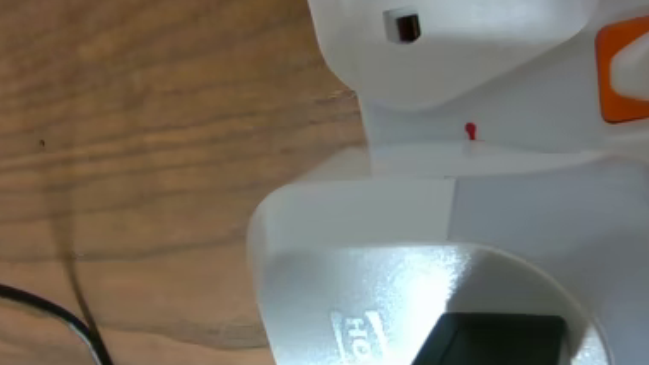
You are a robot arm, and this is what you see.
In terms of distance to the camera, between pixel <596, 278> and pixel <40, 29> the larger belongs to pixel <40, 29>.
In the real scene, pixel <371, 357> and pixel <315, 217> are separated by two centimetres, point to point.
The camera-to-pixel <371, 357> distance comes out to eight centimetres.
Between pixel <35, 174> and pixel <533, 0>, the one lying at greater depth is pixel <35, 174>.
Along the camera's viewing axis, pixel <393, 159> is nine centimetres out.
